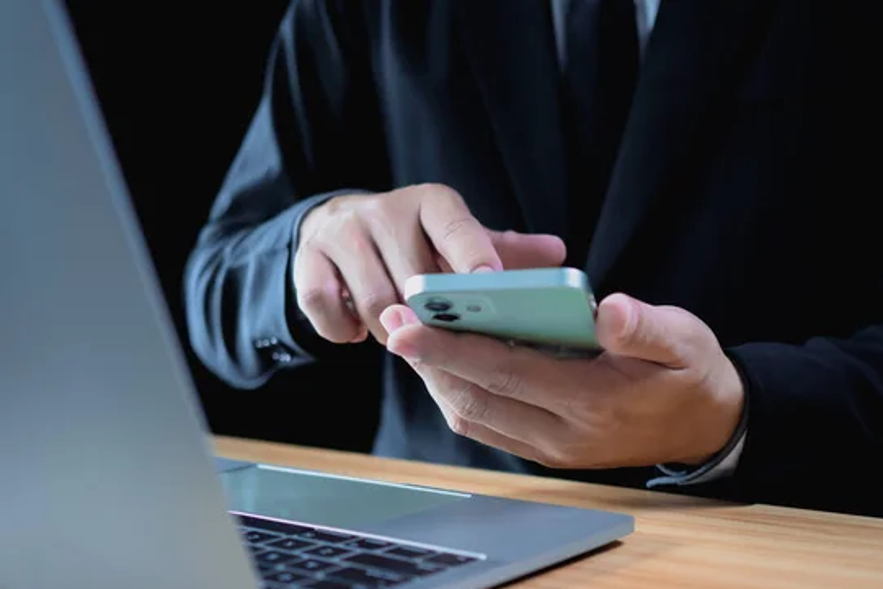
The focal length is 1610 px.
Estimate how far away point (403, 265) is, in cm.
75.7
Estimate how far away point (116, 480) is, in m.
0.480
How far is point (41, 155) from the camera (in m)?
0.456
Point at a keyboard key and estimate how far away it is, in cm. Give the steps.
Pixel: (384, 563)
Edge pixels: (345, 558), (417, 568)
Size in the image = sqrt((417 - 345)^2 + (568 - 558)^2) = 73 px
Real size ≈ 2.4 cm
Depth = focal length * real size / size in the image = 1610 * 2.4 / 73 = 52.9 cm
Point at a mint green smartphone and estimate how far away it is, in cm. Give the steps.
Pixel: (513, 307)
Edge pixels: (405, 292), (594, 318)
Size in the image = sqrt((594 - 405)^2 + (318 - 292)^2) = 191 px
Real size ≈ 7.1 cm
Depth = focal length * real size / size in the image = 1610 * 7.1 / 191 = 59.8 cm
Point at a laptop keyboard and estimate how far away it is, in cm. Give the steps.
Pixel: (333, 562)
Edge pixels: (252, 555), (480, 558)
Size in the image = sqrt((480 - 252)^2 + (558 - 555)^2) = 228 px
Real size ≈ 7.7 cm
Depth = focal length * real size / size in the image = 1610 * 7.7 / 228 = 54.4 cm
